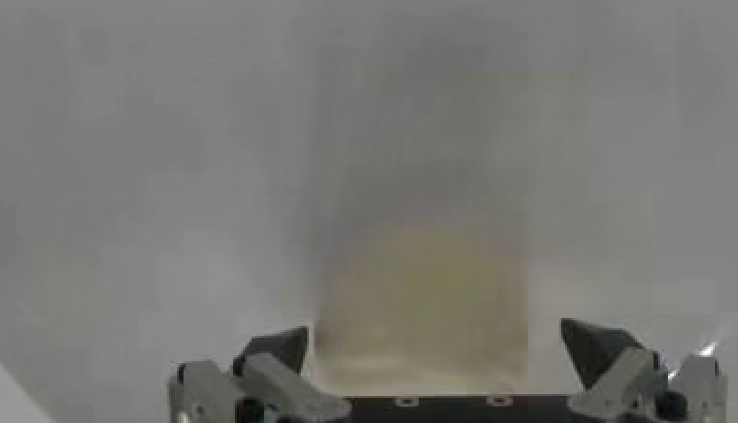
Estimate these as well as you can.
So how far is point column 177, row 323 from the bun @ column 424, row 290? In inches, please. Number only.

3.5

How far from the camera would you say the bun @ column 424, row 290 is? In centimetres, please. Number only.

24.2

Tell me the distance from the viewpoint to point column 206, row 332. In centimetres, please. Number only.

23.5

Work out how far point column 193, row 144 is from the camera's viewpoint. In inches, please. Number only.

8.8

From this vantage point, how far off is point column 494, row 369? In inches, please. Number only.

9.7

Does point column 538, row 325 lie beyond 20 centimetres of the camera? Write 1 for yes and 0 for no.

1

